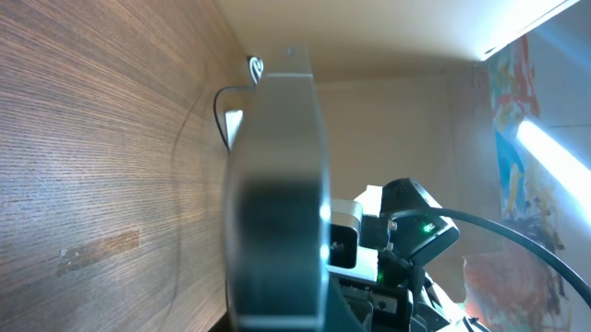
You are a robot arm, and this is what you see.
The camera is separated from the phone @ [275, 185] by 5.1 cm.
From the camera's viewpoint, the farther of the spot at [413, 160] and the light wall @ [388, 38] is the spot at [413, 160].
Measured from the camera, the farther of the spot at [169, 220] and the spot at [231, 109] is the spot at [231, 109].
